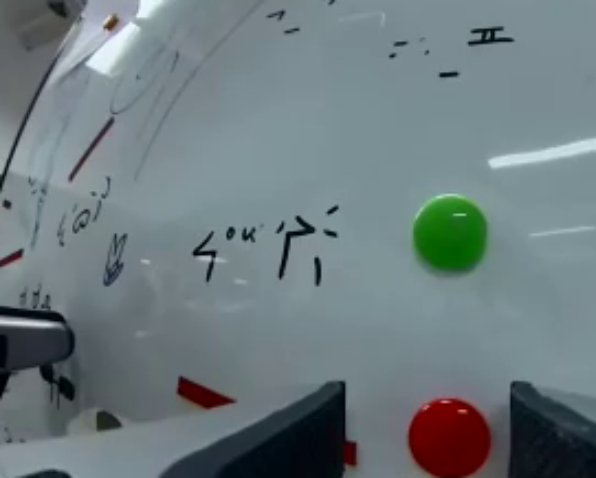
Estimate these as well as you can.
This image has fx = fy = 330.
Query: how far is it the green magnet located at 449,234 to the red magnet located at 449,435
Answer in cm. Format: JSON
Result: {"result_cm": 7.6}
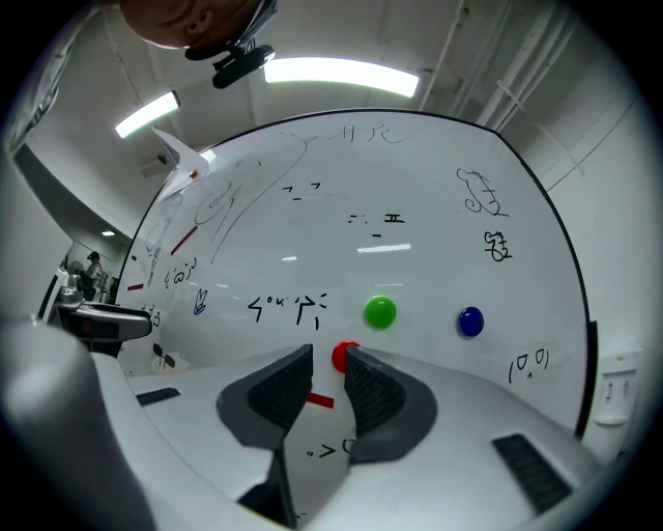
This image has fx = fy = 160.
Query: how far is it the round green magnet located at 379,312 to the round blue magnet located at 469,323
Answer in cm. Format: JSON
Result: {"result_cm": 9.2}
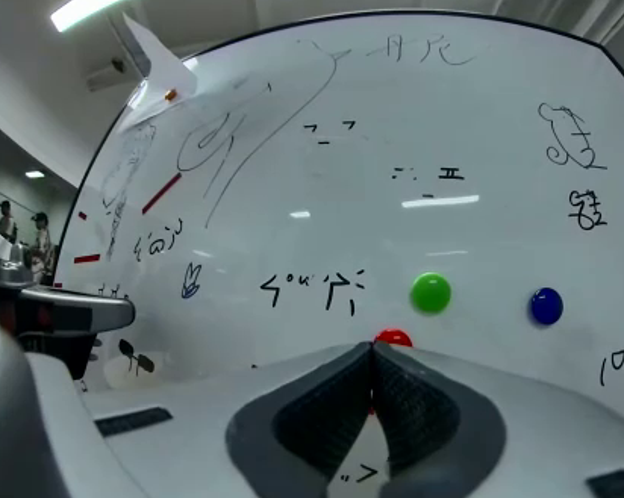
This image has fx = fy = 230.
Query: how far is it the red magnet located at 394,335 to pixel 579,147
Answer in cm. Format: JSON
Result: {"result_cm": 28.2}
